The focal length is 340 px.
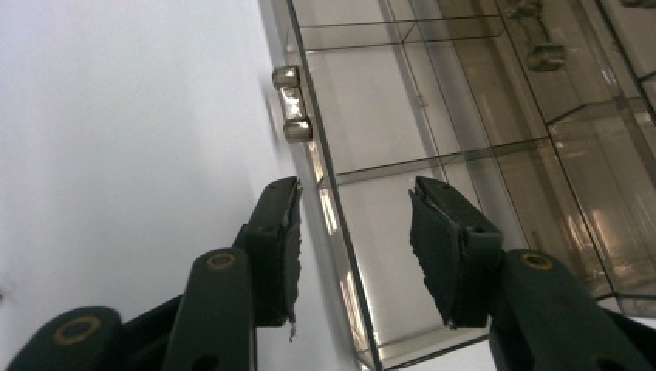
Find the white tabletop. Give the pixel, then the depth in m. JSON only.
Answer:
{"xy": [124, 139], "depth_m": 0.142}

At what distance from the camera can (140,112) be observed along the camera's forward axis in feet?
0.482

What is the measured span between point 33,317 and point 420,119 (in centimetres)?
18.4

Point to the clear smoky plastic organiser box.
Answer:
(464,116)

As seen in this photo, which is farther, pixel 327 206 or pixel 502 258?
pixel 327 206

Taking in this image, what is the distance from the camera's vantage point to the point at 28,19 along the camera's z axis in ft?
0.483

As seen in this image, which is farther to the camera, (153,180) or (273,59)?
(273,59)

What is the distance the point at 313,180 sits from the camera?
15.6 centimetres

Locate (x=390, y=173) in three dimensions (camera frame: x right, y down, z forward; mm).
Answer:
(31, -5, 166)

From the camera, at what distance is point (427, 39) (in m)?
0.194

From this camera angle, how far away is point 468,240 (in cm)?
7.0

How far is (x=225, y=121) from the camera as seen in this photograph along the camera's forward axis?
155mm

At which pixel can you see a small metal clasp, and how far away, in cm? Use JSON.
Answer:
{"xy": [291, 105], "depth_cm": 14.8}

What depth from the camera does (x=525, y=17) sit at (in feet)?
0.458

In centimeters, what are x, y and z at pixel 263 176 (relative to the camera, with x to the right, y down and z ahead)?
(-2.9, -0.4, 15.2)

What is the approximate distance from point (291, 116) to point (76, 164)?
90mm

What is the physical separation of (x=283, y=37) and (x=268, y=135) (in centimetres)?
5.5

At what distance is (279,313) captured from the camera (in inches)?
3.00

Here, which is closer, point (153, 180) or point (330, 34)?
point (153, 180)

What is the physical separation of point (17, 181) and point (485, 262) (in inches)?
6.49
